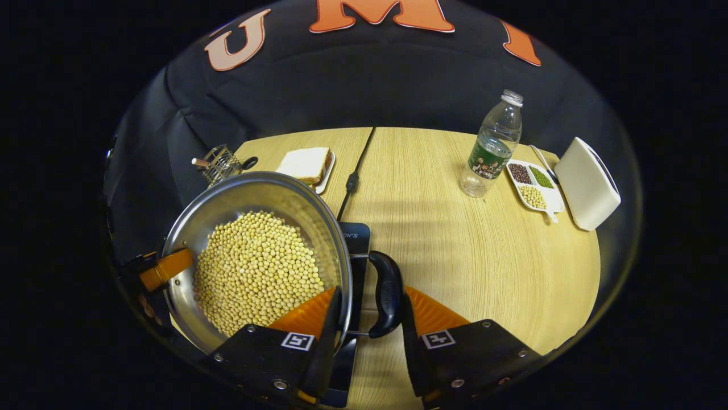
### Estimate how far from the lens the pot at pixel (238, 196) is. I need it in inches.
7.2 inches

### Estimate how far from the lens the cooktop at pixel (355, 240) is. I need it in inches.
8.4 inches

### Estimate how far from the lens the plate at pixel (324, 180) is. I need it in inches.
11.2 inches

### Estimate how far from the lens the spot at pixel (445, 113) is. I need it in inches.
13.9 inches

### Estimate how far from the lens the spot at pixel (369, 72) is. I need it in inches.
11.0 inches

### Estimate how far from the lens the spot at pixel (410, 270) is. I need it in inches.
7.7 inches

